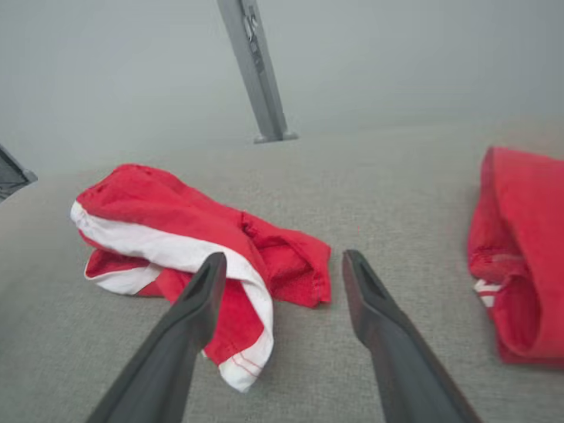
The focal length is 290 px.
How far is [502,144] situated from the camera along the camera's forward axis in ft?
1.05

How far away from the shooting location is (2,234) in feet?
1.45

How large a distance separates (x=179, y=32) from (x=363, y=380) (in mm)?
722

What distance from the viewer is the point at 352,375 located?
178 mm

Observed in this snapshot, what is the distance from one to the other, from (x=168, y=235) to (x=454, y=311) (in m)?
0.22

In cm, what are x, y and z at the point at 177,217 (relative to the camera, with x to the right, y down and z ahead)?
(-8.6, 0.5, 23.7)

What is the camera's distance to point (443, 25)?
1.726ft

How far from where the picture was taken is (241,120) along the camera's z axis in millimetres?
751

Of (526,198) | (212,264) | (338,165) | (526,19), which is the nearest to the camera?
(212,264)

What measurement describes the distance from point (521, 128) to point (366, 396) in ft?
1.17

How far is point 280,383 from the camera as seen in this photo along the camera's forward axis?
0.606 feet

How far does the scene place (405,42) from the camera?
55.8 cm

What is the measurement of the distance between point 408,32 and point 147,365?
660 mm

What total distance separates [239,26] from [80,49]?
40.8cm

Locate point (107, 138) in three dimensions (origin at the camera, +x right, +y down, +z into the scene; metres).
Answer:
(-0.528, -0.219, 0.889)

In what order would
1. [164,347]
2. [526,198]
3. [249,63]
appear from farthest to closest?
[249,63] > [526,198] > [164,347]

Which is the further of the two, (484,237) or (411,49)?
(411,49)

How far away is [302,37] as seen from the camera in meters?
0.60

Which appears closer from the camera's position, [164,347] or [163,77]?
[164,347]

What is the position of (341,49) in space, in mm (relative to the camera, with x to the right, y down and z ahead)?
(117, -321, 596)

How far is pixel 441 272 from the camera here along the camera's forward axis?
21.4cm

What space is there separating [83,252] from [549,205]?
442mm

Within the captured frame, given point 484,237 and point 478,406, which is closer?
point 478,406
